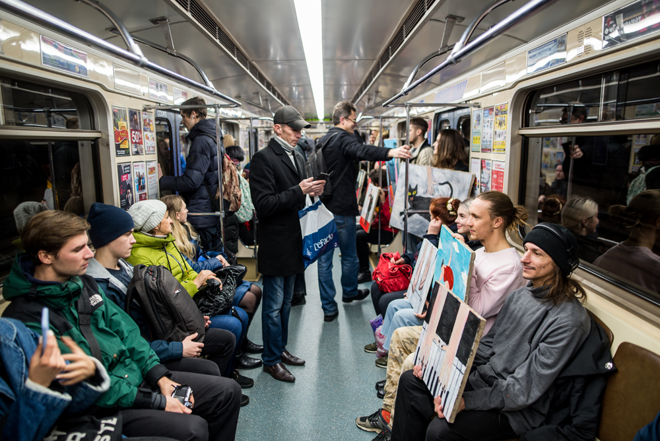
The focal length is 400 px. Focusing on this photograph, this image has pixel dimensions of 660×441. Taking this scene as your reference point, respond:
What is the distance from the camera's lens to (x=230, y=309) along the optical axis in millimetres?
2891

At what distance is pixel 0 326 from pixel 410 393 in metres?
1.69

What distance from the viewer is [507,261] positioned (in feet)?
7.27

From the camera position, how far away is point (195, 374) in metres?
2.06

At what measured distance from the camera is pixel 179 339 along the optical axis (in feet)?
7.34

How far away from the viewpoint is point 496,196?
7.66ft

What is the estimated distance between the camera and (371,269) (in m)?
5.73

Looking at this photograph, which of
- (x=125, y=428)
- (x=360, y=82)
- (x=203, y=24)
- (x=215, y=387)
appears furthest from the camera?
(x=360, y=82)

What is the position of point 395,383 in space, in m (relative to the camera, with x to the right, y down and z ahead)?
(0.39, 0.97, 2.38)

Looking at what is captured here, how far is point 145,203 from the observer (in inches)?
103

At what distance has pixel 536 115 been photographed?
2.97 meters

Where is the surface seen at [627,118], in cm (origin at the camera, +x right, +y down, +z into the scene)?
(156, -53, 208)

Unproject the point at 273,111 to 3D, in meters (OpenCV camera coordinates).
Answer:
(-1.55, -3.01, 10.97)

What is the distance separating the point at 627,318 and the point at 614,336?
0.35 feet

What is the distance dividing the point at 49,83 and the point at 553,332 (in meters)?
3.14

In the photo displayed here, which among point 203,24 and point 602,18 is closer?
point 602,18

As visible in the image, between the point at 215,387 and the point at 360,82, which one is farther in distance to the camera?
the point at 360,82

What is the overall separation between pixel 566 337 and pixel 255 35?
3.83 metres

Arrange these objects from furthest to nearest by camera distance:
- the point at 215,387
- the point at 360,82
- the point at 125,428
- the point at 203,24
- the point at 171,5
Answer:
the point at 360,82 → the point at 203,24 → the point at 171,5 → the point at 215,387 → the point at 125,428

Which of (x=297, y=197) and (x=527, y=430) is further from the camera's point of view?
(x=297, y=197)

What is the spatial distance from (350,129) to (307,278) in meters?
2.34

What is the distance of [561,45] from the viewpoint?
8.02 feet

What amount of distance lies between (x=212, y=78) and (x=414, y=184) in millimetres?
3208
